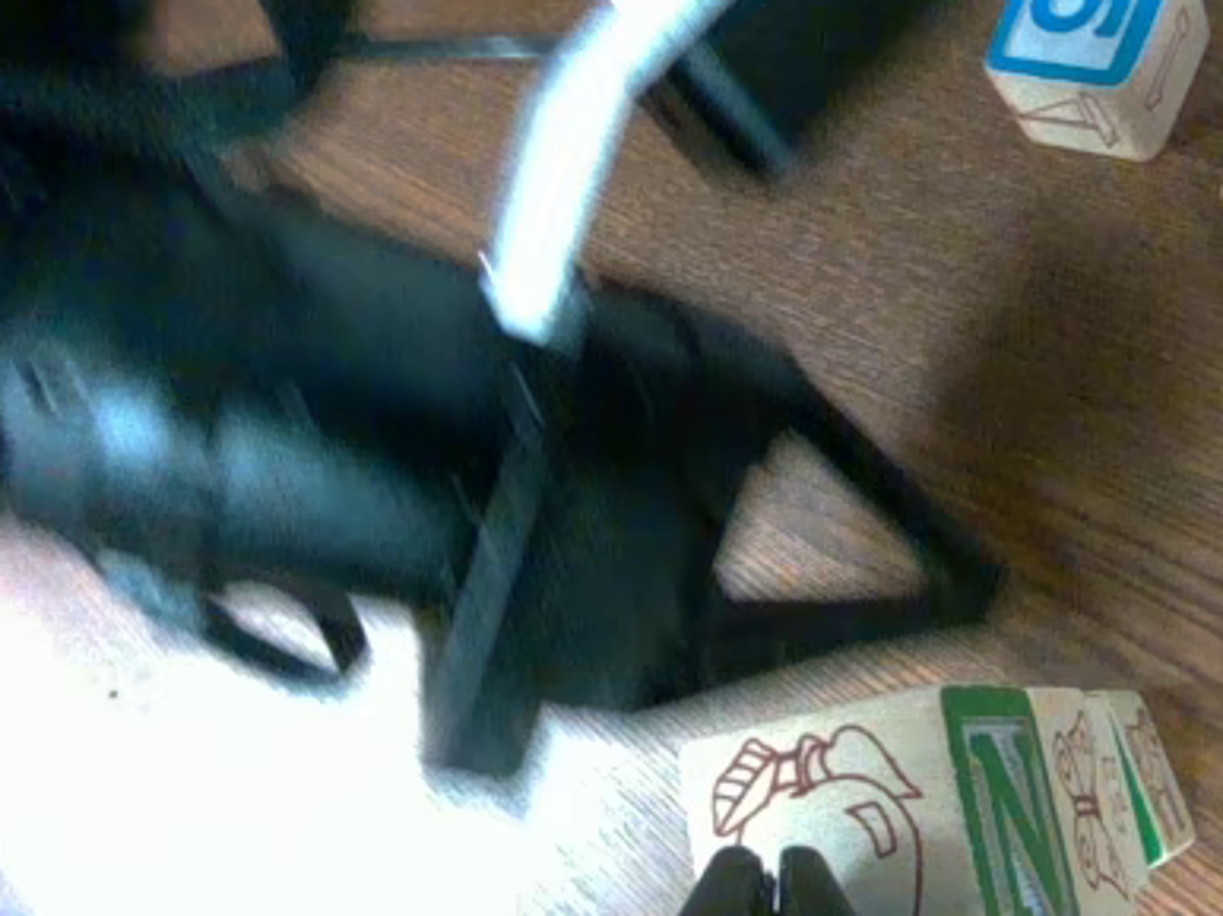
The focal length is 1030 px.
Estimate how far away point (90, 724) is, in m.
0.387
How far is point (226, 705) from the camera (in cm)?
34.5
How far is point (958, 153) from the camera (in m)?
0.239
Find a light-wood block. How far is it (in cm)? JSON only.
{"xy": [1104, 33], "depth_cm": 19.3}
